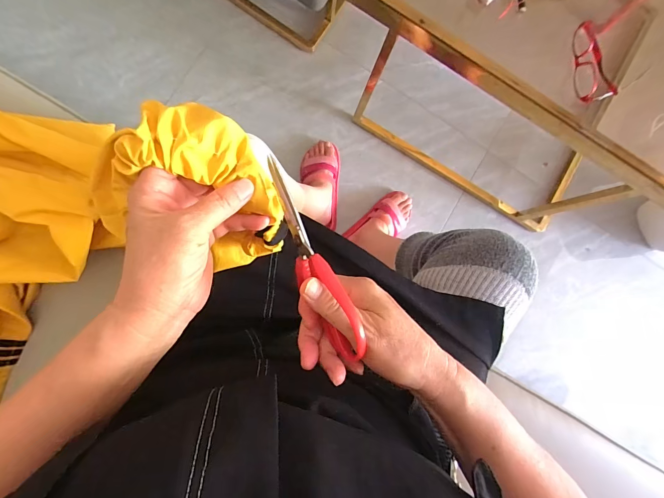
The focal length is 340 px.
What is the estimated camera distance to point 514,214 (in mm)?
950

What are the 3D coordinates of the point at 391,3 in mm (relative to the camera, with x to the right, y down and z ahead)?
(94, -386, 531)

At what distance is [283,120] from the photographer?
2.953 feet

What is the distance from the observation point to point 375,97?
923 mm

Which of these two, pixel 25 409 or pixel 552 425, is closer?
pixel 25 409

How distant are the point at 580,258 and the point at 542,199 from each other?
0.680 feet

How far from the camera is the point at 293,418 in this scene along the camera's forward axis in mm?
215

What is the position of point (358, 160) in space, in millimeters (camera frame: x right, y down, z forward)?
(72, -244, 929)

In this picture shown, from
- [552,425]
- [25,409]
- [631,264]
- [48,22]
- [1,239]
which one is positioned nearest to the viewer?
[25,409]

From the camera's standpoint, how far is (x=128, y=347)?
0.713ft

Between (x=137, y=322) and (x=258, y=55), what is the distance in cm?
88.1

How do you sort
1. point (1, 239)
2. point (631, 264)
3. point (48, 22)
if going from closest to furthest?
point (1, 239) < point (48, 22) < point (631, 264)

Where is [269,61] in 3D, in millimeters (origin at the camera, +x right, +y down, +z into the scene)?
(-166, -495, 895)

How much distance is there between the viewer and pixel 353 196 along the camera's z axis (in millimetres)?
932

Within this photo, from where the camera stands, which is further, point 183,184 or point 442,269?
point 442,269

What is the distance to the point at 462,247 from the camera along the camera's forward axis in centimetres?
48.4

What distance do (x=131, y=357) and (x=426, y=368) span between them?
200 mm

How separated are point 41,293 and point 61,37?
0.762 metres

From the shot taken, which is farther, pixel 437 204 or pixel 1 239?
pixel 437 204

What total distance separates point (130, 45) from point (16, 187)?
704 millimetres

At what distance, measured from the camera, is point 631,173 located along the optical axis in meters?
0.581

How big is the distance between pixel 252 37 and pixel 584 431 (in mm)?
1115

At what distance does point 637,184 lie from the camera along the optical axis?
1.917 ft
